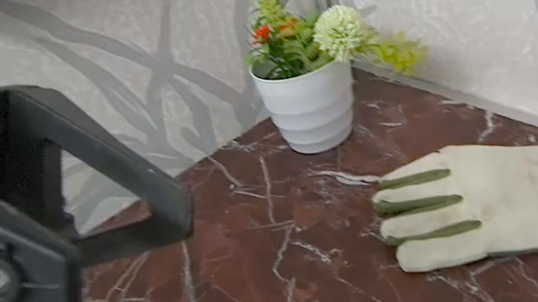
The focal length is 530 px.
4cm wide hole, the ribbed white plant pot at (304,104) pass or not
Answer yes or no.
No
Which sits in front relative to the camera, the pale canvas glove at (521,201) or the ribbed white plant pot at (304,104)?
The pale canvas glove is closer.
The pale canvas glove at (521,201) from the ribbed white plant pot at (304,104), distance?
roughly 0.265m
